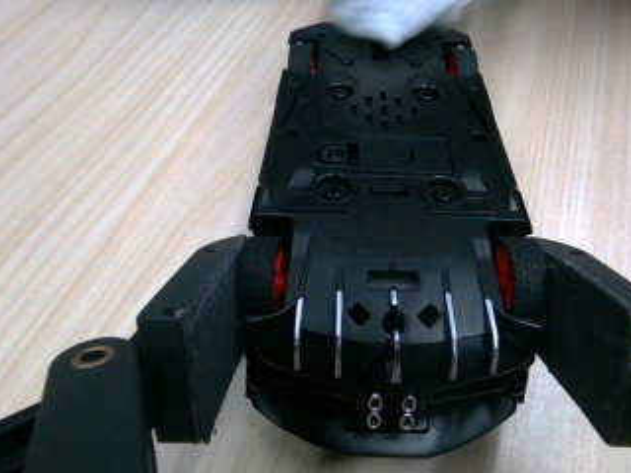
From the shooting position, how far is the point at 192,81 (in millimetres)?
190

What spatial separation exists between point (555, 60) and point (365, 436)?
181 millimetres

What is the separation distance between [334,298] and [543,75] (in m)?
0.158

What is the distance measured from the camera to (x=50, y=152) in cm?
17.5

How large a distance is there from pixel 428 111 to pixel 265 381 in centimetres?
8.0

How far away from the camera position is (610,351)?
0.064 m

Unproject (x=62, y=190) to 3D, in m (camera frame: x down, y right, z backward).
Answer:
(-0.017, -0.093, -0.165)

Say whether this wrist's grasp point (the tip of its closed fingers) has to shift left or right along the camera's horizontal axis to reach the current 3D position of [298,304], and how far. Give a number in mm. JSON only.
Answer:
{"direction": "left", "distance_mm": 21}

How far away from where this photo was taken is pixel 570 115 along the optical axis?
0.163 metres

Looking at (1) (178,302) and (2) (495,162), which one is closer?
(1) (178,302)

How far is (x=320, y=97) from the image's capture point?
0.402ft

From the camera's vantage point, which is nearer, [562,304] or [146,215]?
[562,304]

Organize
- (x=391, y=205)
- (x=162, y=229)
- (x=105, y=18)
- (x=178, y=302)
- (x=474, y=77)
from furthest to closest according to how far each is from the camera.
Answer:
(x=105, y=18) > (x=162, y=229) > (x=474, y=77) > (x=391, y=205) > (x=178, y=302)

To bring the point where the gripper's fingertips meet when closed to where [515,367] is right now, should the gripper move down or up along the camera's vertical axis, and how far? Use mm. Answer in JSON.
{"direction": "down", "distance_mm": 17}

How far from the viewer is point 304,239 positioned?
8.7cm

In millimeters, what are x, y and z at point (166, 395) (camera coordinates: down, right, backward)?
(24, -22, -66)

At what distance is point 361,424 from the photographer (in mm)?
80

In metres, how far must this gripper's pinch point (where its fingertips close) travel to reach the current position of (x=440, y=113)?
0.044

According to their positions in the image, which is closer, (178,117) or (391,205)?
(391,205)

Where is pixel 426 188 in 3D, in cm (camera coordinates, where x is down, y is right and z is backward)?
(-1.1, 2.5, -9.4)

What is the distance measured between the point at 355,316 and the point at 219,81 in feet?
0.480

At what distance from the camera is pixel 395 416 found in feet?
0.256

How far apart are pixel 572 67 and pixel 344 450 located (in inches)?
7.21

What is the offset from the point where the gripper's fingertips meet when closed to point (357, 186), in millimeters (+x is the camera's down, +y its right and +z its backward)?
(-19, -9, 17)

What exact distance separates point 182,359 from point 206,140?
123 millimetres

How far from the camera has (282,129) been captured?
111 millimetres

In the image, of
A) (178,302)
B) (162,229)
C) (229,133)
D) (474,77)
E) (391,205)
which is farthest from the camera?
(229,133)
